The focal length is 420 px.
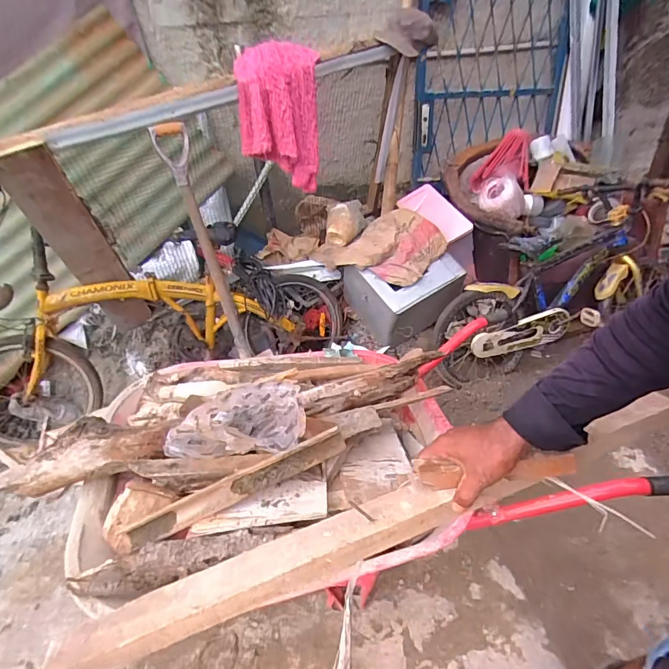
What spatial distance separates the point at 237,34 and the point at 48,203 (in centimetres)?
115.7

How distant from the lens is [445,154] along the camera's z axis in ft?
6.927

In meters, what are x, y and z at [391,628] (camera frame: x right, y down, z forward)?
(0.145, 0.750, 1.065)

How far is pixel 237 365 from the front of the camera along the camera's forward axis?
1.141 m

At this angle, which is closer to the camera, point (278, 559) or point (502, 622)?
point (278, 559)

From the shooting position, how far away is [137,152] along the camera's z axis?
48.20 inches

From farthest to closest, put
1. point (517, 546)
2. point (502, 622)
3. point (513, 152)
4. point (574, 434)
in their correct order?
1. point (513, 152)
2. point (517, 546)
3. point (502, 622)
4. point (574, 434)

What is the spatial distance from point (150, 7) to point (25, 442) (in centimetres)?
172.8

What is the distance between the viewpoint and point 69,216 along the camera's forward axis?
1243 millimetres

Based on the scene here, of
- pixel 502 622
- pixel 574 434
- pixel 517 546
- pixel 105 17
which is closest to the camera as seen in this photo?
pixel 574 434

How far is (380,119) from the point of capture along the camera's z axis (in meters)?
1.634

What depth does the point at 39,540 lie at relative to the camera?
50.73 inches

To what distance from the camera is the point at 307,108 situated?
132.9cm

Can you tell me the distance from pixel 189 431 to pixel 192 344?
111.7 centimetres

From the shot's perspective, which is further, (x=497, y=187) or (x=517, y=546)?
(x=497, y=187)

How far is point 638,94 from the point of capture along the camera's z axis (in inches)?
85.30

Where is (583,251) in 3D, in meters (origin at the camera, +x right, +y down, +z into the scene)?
(0.973, -0.323, 1.634)

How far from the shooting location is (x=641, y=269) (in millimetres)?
1723

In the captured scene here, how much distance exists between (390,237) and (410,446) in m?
0.894

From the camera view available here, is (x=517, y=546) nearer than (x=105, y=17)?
Yes

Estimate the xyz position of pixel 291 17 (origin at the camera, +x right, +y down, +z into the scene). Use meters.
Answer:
(-0.183, -1.357, 1.785)

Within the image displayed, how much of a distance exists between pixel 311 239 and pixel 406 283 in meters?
0.507

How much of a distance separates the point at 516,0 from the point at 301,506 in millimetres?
2298
